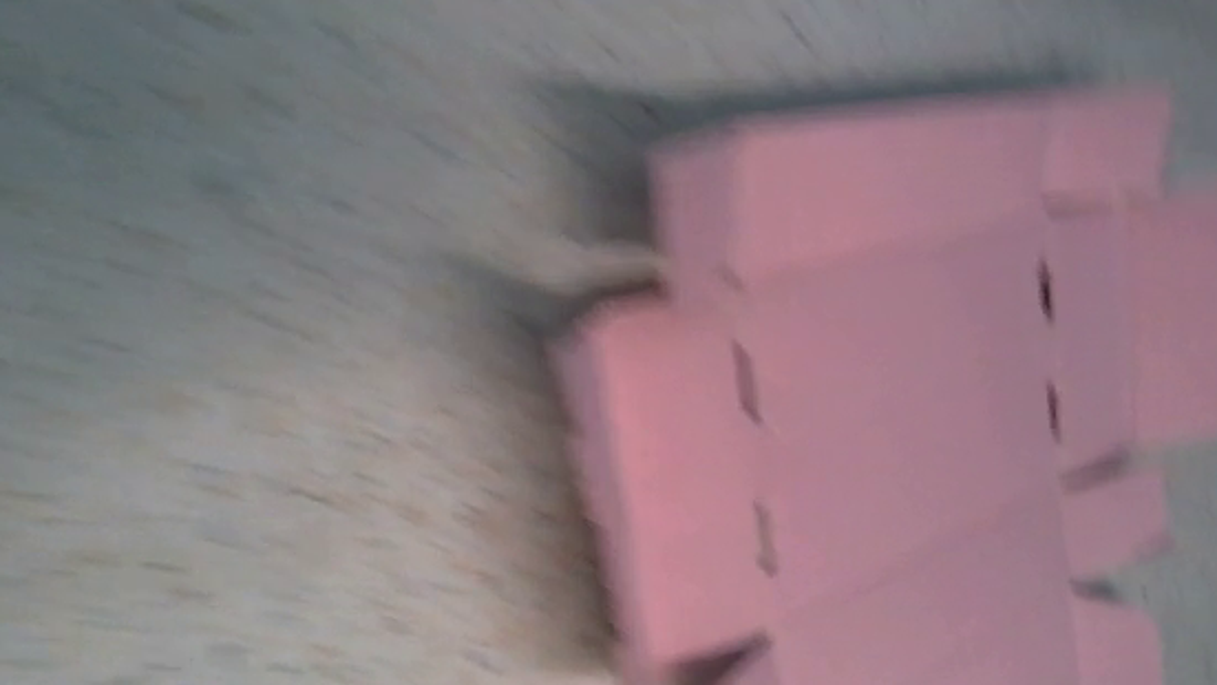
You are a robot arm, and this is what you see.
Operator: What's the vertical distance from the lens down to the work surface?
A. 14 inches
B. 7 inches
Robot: B
